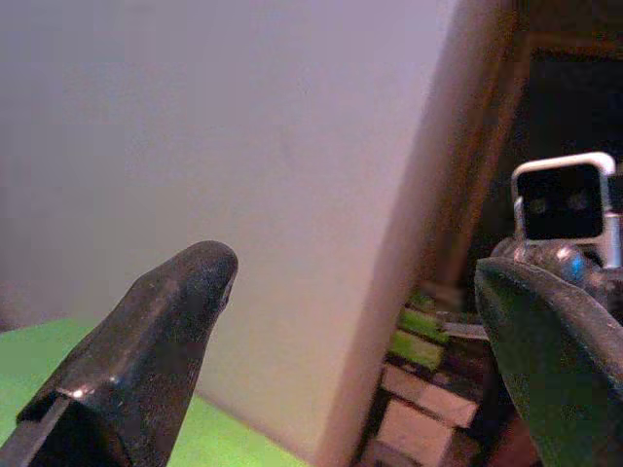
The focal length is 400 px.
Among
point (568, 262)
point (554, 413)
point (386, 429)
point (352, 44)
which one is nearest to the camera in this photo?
point (554, 413)

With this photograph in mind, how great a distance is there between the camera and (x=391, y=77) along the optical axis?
0.491 metres

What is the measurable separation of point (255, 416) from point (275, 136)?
432 mm

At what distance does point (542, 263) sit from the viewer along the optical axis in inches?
8.52

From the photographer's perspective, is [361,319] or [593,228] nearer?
[593,228]

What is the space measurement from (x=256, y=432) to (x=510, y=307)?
62.4 cm

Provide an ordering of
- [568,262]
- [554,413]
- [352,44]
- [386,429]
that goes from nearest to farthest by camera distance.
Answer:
1. [554,413]
2. [568,262]
3. [352,44]
4. [386,429]

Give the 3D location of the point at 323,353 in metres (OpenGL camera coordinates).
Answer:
(0.014, -0.167, -0.576)

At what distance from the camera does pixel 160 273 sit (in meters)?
0.078

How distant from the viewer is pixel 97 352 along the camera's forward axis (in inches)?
2.37

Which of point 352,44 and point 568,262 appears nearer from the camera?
point 568,262

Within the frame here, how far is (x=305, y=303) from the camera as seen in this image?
57.5 centimetres

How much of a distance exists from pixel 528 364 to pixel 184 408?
0.228 ft

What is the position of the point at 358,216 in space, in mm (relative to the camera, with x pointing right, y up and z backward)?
(60, 30, -532)

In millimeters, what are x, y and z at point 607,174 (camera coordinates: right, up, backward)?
(156, 35, -208)

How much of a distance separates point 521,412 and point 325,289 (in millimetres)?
484

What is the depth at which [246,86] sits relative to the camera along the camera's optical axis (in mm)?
564

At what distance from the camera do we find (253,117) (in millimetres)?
567

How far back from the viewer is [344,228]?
541mm

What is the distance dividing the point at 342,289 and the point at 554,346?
1.591 ft

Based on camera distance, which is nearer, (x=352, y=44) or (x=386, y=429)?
(x=352, y=44)

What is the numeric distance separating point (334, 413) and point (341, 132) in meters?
0.407

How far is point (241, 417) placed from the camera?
631 mm
